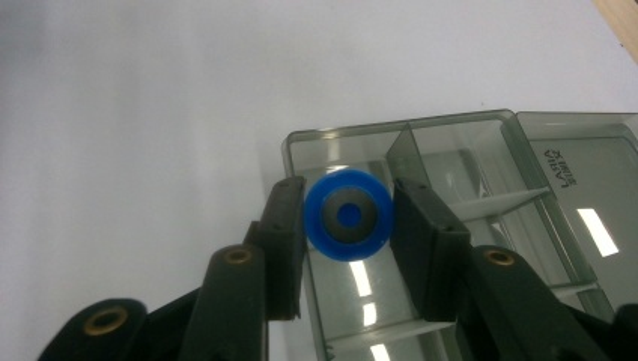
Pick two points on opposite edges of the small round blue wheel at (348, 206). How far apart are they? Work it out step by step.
True size ≈ 2.6 cm
Opposite edges: (348, 170), (348, 260)
Apparent size = 260 - 170 = 90 px
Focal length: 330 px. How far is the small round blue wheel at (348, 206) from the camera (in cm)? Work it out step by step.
Distance = focal length × true size / apparent size = 330 × 2.6 / 90 = 9.5 cm
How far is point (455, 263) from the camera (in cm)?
7.1
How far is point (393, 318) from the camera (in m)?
0.173
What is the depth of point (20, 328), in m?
0.149
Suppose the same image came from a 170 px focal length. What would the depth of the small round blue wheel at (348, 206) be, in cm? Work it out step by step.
Distance = focal length × true size / apparent size = 170 × 2.6 / 90 = 4.9 cm
